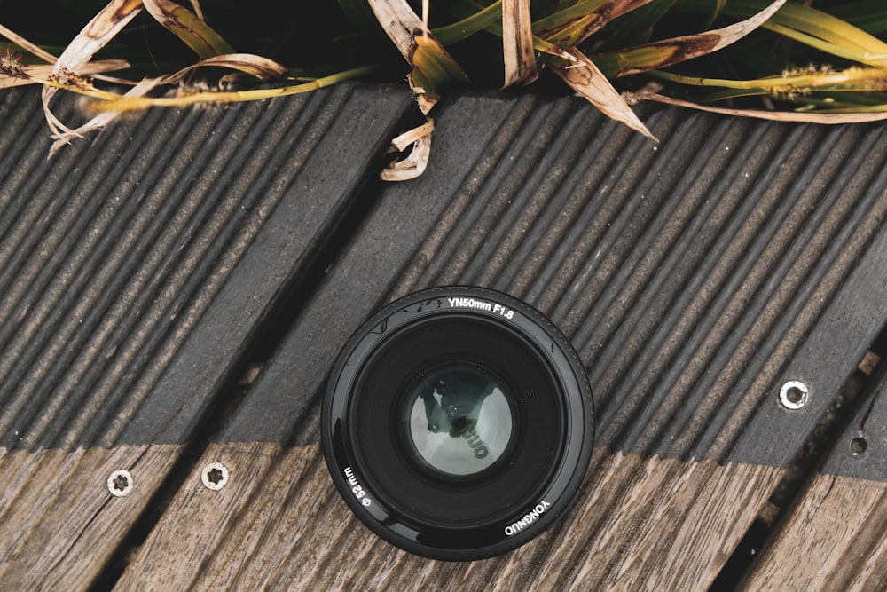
The lens glass sits 335 millimeters from the camera.
Side to side, the width of the lens glass is about 33 millimeters.
The true width of the lens focus ring is 73 millimeters.
The breadth of the lens rim is about 72 millimeters.
Seen from the camera, the dried grass blade at (x=239, y=65) lies at a depth of 324 millimeters.
